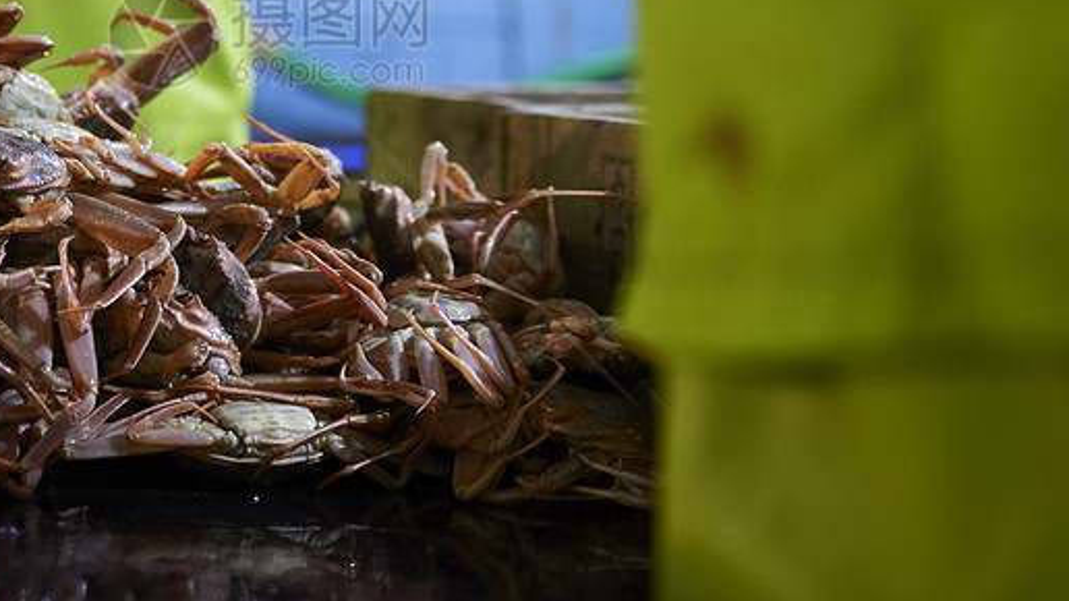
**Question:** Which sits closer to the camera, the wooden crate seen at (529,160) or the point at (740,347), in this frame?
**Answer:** the point at (740,347)

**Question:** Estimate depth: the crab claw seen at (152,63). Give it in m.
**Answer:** roughly 1.189 m

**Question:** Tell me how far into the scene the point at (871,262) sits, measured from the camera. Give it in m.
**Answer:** roughly 0.631 m

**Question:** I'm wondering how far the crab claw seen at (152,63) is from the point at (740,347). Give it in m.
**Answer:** roughly 0.597 m

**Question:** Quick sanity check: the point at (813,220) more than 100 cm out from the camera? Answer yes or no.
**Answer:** no

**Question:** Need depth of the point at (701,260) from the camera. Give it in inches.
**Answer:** roughly 25.7 in

